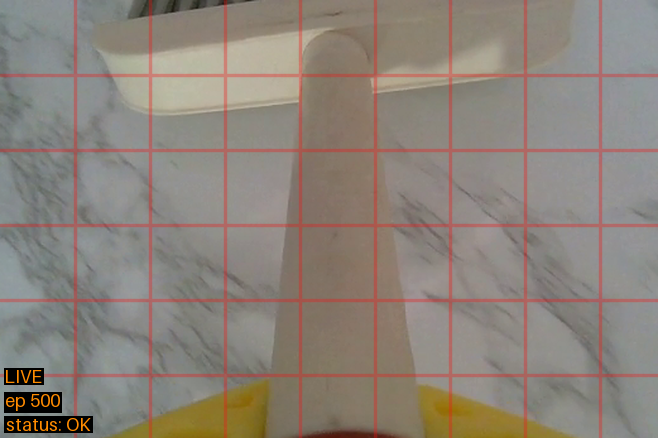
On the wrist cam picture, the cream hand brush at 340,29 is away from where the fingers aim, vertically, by 6 centimetres up.
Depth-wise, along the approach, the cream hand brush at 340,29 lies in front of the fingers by 9 centimetres.
